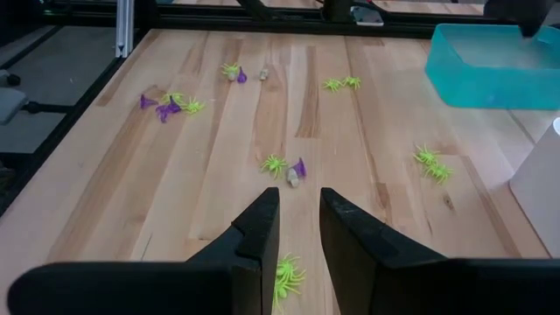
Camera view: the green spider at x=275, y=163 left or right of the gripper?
left

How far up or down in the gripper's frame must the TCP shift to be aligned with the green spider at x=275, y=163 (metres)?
0.066 m down

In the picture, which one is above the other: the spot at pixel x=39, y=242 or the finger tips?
the finger tips

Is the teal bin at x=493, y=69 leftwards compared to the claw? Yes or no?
no

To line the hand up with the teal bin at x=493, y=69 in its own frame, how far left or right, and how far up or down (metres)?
0.255 m right, then 0.033 m up

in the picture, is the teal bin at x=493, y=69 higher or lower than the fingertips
higher

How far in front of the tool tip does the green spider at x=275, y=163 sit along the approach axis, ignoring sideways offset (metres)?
0.204 m

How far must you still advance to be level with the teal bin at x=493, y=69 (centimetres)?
26.9 cm

